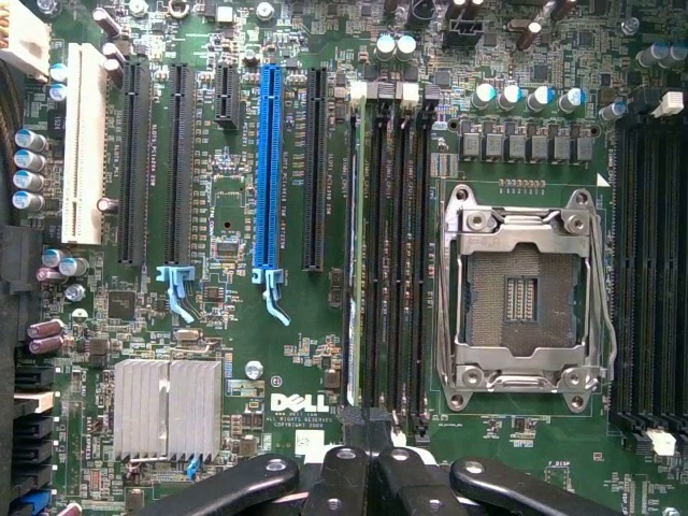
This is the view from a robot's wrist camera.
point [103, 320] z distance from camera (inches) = 7.5
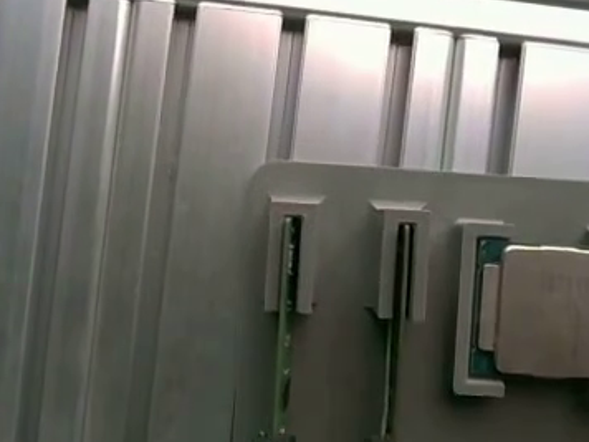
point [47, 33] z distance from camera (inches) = 9.2
